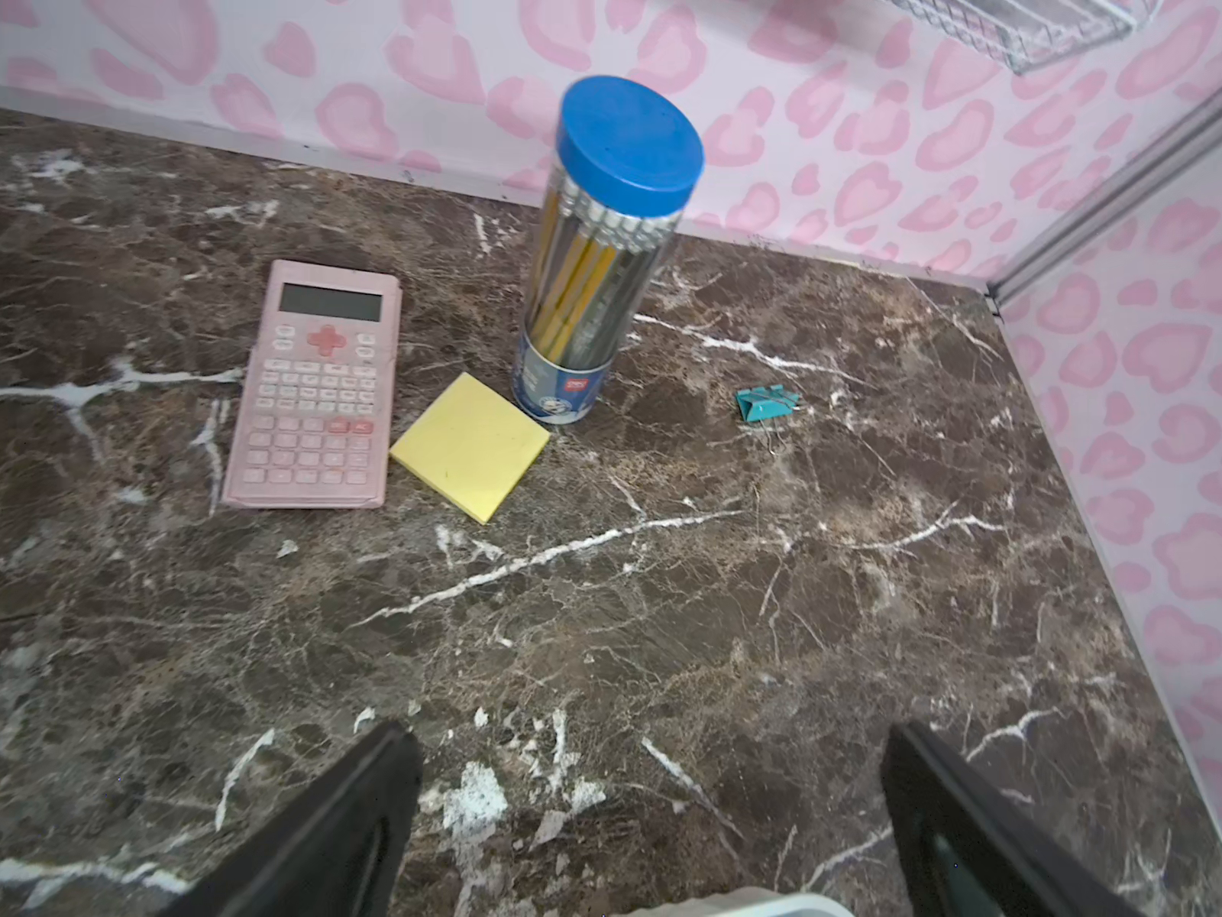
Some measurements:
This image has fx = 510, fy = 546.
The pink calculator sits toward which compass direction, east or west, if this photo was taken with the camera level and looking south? East.
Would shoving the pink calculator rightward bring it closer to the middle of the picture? Yes.
